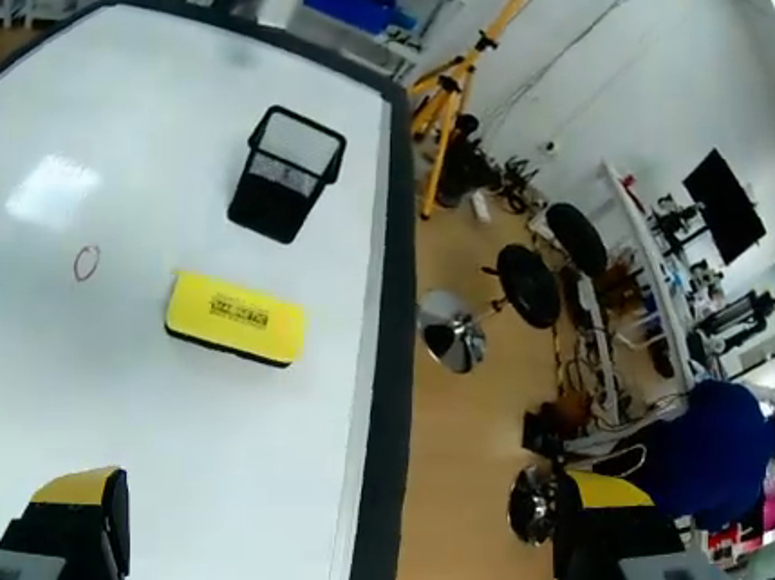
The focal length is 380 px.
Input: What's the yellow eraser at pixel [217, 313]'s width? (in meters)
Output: Around 0.051 meters.
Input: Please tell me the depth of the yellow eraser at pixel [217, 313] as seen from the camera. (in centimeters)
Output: Around 28.2 centimeters.
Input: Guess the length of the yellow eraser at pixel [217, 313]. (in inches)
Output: Around 4.3 inches.
